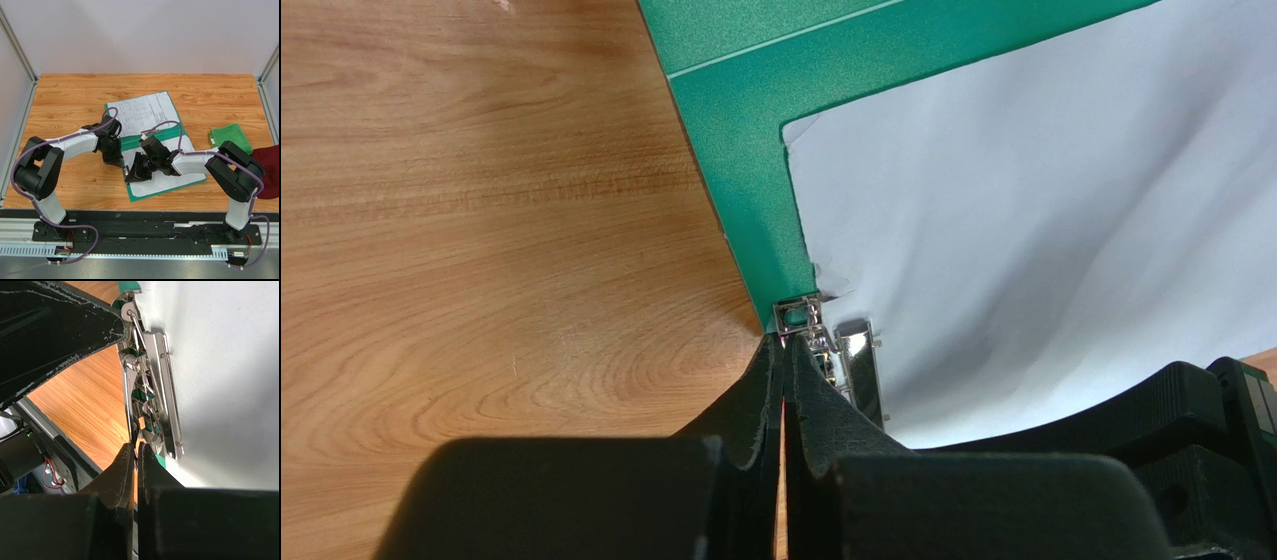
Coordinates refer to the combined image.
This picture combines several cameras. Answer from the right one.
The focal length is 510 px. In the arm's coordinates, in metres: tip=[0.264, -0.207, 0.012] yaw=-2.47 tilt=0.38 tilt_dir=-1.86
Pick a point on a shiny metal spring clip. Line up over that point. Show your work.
Shiny metal spring clip: at (857, 349)
Where the gripper would land: (777, 336)
Offset right in the picture ≈ 0.027 m
Offset up in the picture ≈ -0.014 m
Picture right, in the arm's axes = (cos(yaw), sin(yaw)) = (cos(-2.47), sin(-2.47)) = (-0.783, -0.622)
Picture up, in the arm's axes = (-sin(yaw), cos(yaw)) = (0.622, -0.783)
Move = offset right × picture right + offset up × picture up = 0.027 × (-0.783, -0.622) + (-0.014) × (0.622, -0.783) = (-0.030, -0.006) m
New position = tip + move = (0.264, -0.207) + (-0.030, -0.006) = (0.234, -0.213) m
Distance to move = √((-0.030)² + (-0.006)²) = 0.031 m
Lined up before the move (within 0.02 m)? 0.031 ≥ 0.02, so no
